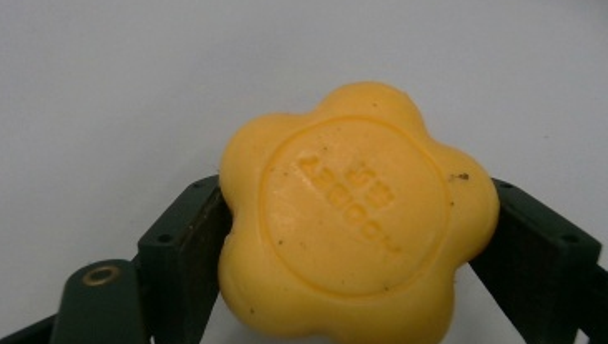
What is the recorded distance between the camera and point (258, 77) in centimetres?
15.2

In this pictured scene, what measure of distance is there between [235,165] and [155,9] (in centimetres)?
13.2

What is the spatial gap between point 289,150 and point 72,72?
5.26 inches

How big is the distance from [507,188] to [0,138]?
0.180m

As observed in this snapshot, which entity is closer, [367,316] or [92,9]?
[367,316]

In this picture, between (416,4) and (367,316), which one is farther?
(416,4)

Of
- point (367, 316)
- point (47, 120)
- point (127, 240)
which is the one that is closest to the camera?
point (367, 316)

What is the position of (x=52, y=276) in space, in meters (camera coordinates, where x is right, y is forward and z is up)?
(-0.085, 0.121, -0.035)

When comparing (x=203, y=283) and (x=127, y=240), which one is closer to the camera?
(x=203, y=283)

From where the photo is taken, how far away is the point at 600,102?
14.2 cm

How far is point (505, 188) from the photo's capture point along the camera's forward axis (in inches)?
3.40

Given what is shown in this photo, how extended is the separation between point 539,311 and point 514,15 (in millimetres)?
142

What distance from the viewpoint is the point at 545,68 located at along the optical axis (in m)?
0.149

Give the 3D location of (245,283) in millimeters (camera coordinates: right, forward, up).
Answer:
(-11, 69, -21)

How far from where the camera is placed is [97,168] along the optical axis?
0.137m

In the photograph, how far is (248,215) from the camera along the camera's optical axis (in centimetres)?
7.2

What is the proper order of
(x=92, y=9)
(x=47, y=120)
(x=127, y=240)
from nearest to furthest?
1. (x=127, y=240)
2. (x=47, y=120)
3. (x=92, y=9)

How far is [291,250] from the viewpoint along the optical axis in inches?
2.70

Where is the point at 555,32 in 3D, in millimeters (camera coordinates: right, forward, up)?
(111, 157, 61)

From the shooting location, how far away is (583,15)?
6.31 inches

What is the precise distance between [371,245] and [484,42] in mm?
130

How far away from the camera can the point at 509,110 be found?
0.141 meters

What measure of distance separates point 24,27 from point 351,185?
0.183 metres
